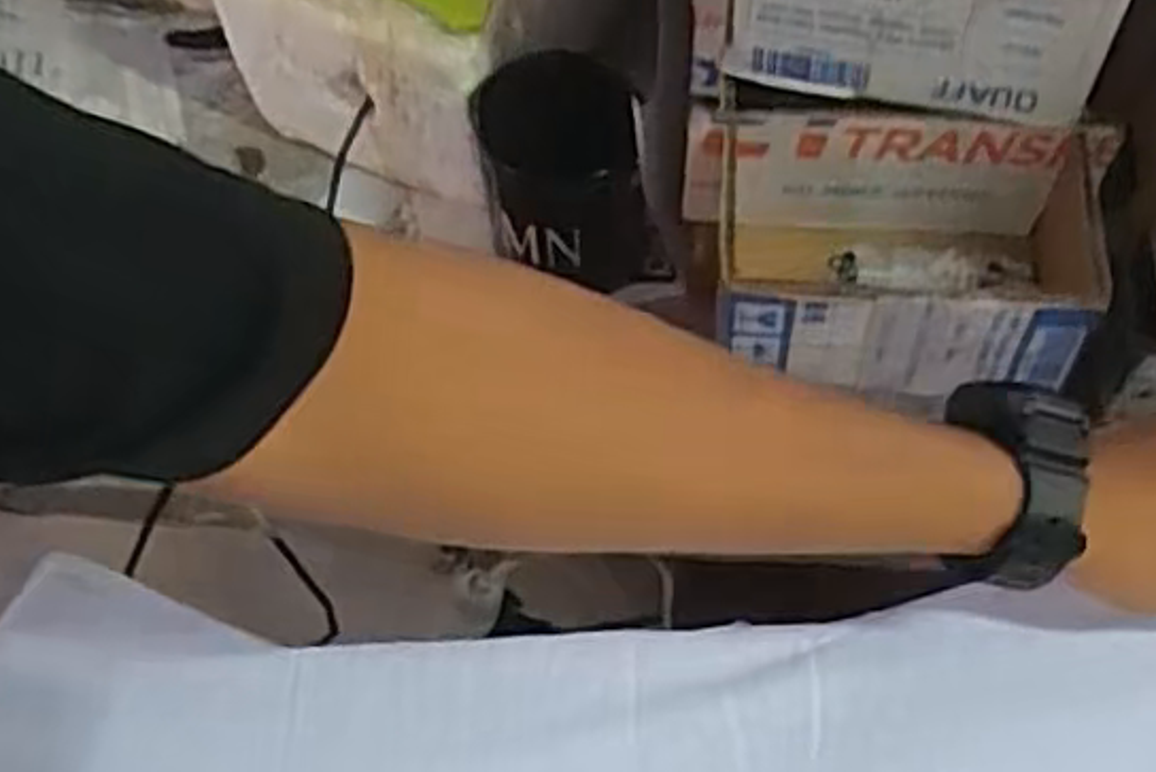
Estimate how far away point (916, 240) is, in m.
0.497
